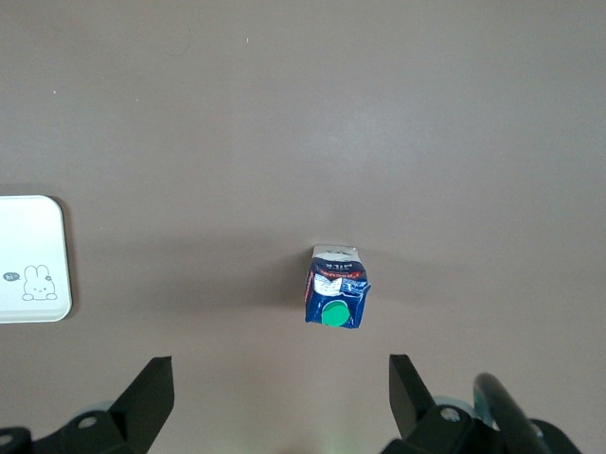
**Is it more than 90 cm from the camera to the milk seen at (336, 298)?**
No

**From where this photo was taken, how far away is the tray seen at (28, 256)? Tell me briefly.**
62.7 cm or so.

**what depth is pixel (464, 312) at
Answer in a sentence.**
That's 64.6 cm.

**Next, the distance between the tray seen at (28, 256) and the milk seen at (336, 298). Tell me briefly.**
Estimated: 55.1 cm.

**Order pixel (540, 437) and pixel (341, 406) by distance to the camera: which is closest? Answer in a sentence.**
Pixel (540, 437) is closest.

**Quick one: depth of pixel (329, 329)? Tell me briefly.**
Around 65.1 cm.

